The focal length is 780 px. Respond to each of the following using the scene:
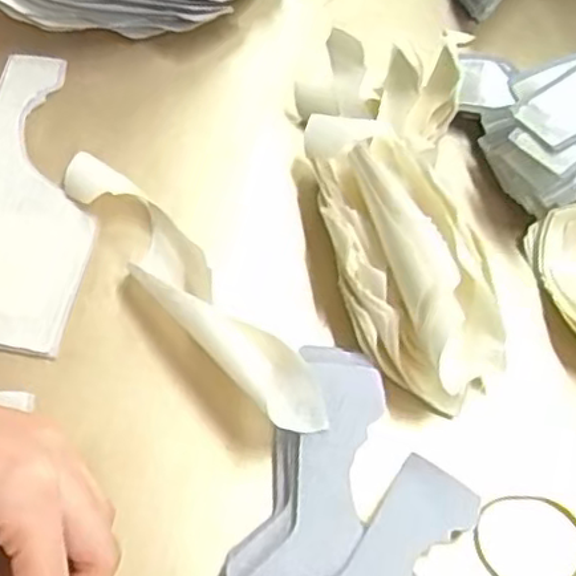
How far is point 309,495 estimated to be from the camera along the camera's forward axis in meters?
0.329

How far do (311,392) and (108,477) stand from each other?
9.4 centimetres

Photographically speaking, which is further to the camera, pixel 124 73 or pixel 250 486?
pixel 124 73

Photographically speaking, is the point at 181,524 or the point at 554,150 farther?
the point at 554,150

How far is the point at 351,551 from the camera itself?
0.319m

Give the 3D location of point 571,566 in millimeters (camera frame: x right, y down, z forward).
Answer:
(115, 113, 345)

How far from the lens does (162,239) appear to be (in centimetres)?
39.0

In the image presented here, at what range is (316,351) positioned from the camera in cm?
36.7

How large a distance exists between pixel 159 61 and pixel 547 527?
0.314 metres

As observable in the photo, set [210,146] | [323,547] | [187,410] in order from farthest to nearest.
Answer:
[210,146] > [187,410] > [323,547]

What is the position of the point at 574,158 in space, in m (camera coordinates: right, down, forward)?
(0.137, -0.063, 0.383)

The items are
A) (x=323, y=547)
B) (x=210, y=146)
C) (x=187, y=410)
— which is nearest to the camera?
(x=323, y=547)

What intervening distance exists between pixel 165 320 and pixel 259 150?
11.8 cm

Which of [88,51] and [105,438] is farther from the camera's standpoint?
[88,51]

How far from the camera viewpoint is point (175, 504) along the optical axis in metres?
0.335

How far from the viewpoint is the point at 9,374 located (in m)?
0.353

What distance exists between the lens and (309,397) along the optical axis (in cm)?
34.3

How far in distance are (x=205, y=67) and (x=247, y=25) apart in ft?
0.147

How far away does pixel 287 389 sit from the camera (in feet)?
1.119

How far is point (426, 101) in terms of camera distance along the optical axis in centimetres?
42.8

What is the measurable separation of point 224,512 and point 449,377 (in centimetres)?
11.0

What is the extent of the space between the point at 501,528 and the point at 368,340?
0.094 metres

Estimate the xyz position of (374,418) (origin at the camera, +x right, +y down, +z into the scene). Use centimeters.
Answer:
(3.7, 5.6, 35.0)
